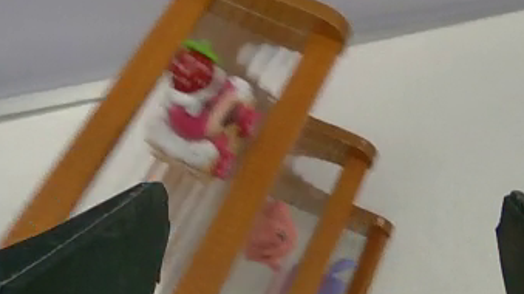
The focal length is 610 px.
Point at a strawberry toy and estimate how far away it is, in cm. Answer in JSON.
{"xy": [193, 62], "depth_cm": 27.2}
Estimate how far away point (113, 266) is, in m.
0.12
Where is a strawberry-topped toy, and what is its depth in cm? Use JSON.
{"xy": [210, 113], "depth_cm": 28.4}
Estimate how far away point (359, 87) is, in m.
0.70
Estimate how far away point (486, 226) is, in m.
0.64
